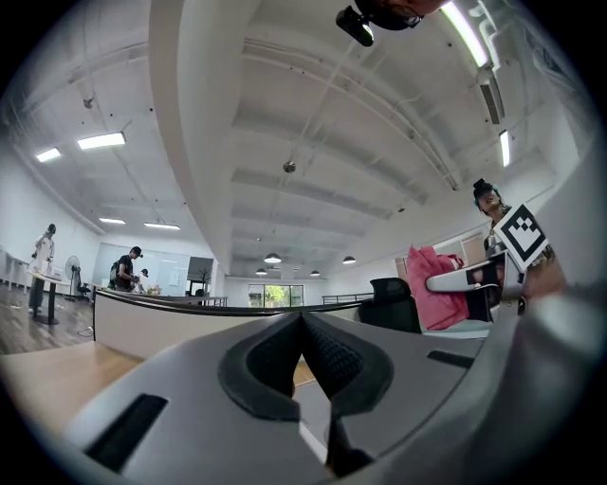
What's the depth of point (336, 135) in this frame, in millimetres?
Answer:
~2179 millimetres
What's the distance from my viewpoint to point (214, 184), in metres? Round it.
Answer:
~2.01 metres
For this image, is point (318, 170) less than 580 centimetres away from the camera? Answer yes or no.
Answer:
Yes
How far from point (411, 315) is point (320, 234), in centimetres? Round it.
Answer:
~473 centimetres
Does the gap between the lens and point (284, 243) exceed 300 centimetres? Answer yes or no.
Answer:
Yes
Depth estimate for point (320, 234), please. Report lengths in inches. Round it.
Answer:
~214 inches
